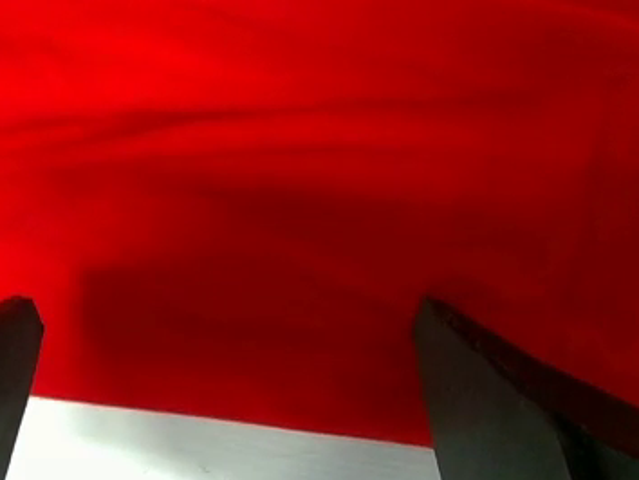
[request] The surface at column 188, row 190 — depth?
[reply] 15.1 cm or so.
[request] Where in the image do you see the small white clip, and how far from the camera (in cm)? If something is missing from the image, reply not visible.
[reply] not visible
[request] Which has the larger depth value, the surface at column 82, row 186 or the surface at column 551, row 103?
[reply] It would be the surface at column 82, row 186.
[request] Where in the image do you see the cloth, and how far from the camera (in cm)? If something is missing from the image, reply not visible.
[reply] column 257, row 65, 13.9 cm
